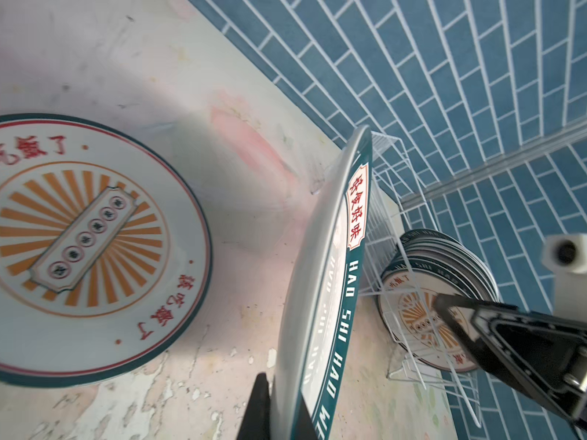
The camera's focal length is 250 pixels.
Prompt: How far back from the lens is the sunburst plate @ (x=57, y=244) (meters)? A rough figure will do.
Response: 0.16

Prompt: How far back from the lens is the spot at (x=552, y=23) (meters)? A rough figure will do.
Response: 0.50

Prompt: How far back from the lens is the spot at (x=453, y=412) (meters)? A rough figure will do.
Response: 0.68

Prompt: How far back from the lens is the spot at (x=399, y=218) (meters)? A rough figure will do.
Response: 0.87

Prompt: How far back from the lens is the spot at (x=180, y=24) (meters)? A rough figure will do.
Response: 0.35

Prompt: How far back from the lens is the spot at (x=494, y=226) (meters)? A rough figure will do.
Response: 0.76

